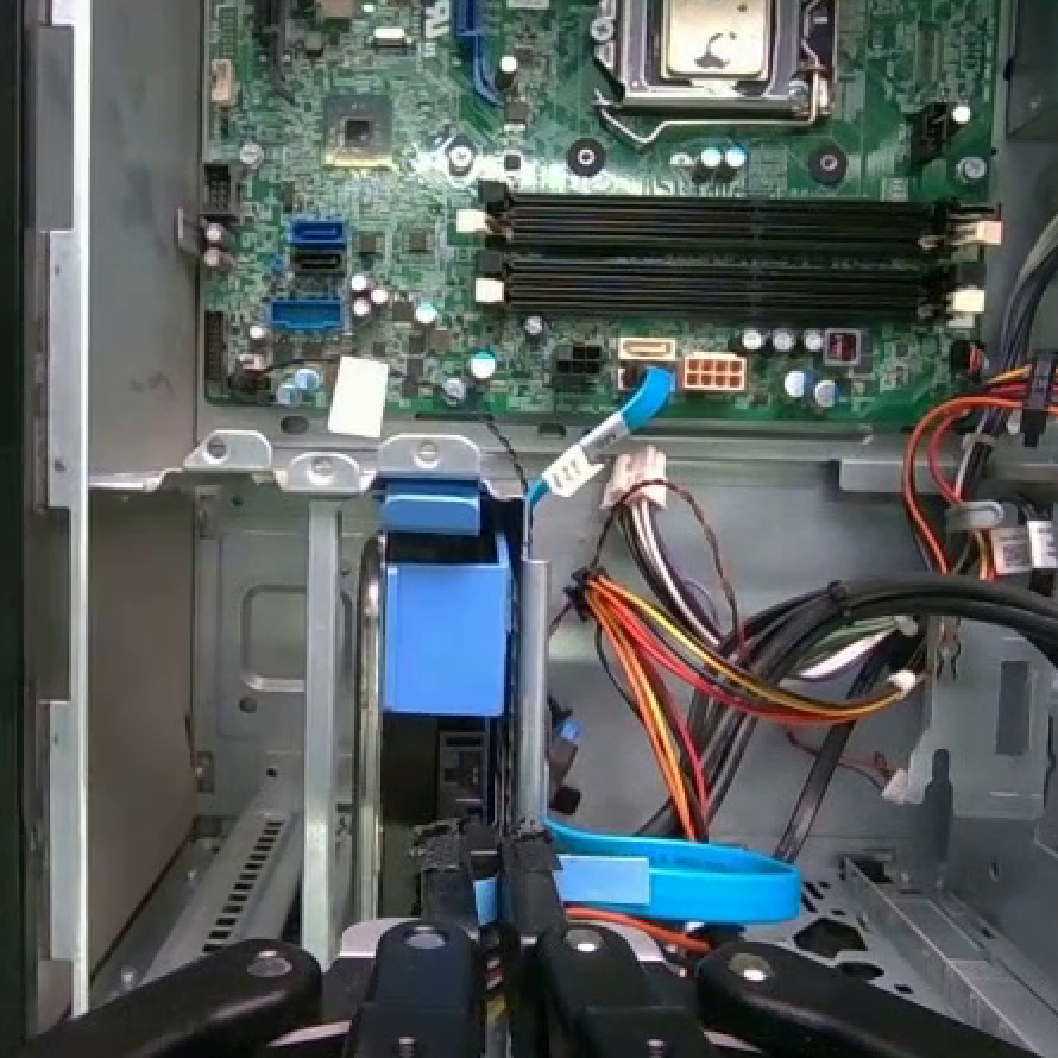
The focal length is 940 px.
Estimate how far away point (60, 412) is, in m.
0.154
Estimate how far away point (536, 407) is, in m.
0.303
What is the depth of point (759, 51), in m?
0.289
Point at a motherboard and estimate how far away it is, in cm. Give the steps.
Pixel: (521, 167)
Edges: (204, 169), (993, 180)
Size in pixels = √((993 - 204)² + (180 - 169)²) = 789 px
Physical size ≈ 24.9 cm
Depth = focal length · physical size / size in pixels = 940 · 24.9 / 789 = 29.7 cm
